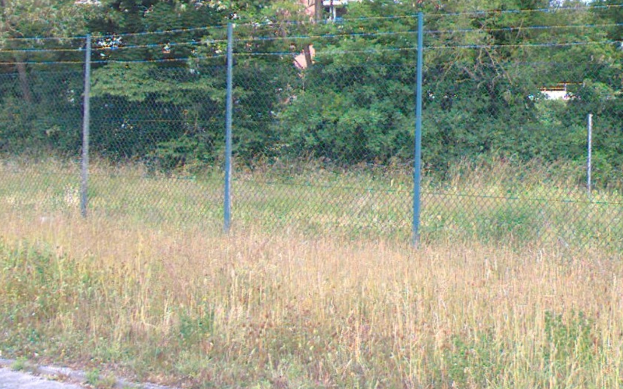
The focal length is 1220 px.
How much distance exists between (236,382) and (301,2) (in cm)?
2542

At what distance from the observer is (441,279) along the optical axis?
9424 millimetres

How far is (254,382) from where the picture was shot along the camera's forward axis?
21.9 ft

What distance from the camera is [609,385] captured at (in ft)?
18.8

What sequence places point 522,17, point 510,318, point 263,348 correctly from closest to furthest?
point 510,318
point 263,348
point 522,17

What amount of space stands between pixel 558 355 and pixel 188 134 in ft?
100

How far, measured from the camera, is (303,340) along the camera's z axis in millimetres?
7089

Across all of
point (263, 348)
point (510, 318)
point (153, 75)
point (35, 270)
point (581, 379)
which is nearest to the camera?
point (581, 379)

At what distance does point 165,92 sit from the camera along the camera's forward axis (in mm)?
32005

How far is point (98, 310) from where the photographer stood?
859 centimetres

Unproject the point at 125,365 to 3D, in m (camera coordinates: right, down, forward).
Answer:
(-1.03, 0.91, 7.15)

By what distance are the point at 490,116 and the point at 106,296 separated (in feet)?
69.4

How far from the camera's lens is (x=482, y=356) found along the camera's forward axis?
20.3ft

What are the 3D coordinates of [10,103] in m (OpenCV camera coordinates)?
(-9.35, -2.76, 39.72)

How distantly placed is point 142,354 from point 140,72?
2575 cm

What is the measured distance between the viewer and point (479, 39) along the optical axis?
24.1 meters

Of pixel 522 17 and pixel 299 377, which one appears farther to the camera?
pixel 522 17

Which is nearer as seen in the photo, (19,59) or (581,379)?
(581,379)

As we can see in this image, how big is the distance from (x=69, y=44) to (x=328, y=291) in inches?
1033

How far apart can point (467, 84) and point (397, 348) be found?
2224 cm

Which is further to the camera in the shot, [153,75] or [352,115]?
[153,75]

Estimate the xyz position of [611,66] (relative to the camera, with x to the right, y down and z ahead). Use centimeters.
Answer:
(630, -256, 2514)

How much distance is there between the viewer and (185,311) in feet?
26.4
